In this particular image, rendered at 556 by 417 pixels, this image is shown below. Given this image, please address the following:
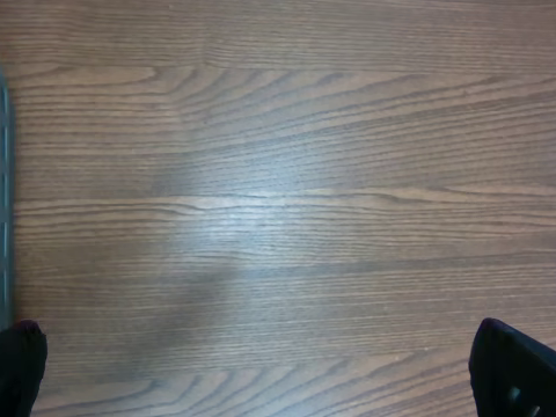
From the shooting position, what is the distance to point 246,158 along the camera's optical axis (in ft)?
1.171

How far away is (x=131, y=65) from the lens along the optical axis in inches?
13.31

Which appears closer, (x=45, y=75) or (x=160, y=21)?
(x=45, y=75)

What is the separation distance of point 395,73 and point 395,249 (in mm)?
181

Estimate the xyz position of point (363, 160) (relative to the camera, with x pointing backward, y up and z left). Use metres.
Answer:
(-0.384, 0.048, -0.084)

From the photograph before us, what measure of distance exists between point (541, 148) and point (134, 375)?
47.8 centimetres

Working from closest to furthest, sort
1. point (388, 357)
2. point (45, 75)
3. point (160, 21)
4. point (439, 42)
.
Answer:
point (45, 75), point (160, 21), point (388, 357), point (439, 42)

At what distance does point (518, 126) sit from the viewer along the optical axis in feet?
1.410

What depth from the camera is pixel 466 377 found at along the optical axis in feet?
1.294

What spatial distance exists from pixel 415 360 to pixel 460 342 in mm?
53

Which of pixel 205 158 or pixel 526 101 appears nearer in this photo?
pixel 205 158

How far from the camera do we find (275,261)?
35.7 centimetres

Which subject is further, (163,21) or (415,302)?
(415,302)

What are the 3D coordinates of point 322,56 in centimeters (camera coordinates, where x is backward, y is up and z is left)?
(-38.3, 15.3, -4.4)

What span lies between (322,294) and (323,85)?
20.6cm

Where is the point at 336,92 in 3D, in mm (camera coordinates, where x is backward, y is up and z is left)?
(-383, 117, -58)

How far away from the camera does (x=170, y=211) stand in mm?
337

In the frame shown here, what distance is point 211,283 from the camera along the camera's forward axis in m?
0.341

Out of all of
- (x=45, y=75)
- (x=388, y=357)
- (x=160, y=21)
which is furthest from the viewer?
(x=388, y=357)

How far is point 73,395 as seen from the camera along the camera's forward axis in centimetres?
30.7

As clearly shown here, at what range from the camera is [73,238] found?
0.316 metres

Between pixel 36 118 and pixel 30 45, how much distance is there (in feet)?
0.221

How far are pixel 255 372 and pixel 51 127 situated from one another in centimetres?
28.8
